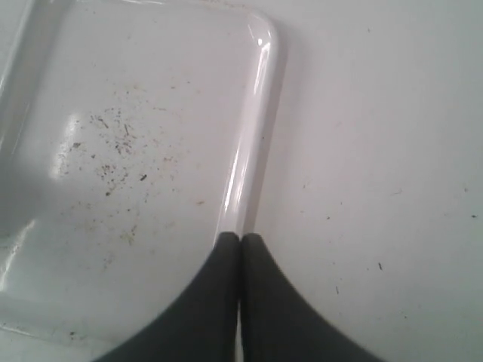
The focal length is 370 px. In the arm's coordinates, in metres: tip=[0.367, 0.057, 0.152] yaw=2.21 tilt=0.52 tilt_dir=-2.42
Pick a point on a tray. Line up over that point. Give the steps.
Tray: pixel (133, 101)
Spot straight below the gripper: (244, 243)
Gap right in the image ≈ -0.086 m
Gap up in the image ≈ 0.104 m
Image right, in the arm's axes = (cos(yaw), sin(yaw)) = (cos(2.21), sin(2.21)) = (-0.597, 0.803)
Image up, in the arm's axes = (-sin(yaw), cos(yaw)) = (-0.803, -0.597)
Move = gap right × image right + gap up × image up = -0.086 × (-0.597, 0.803) + 0.104 × (-0.803, -0.597) = (-0.032, -0.131) m
Goal = tip + move = (0.367, 0.057) + (-0.032, -0.131) = (0.335, -0.074) m
Length of the move = √((-0.032)² + (-0.131)²) = 0.135 m
Lined up before moving (within 0.02 m)? 0.135 ≥ 0.02, so no
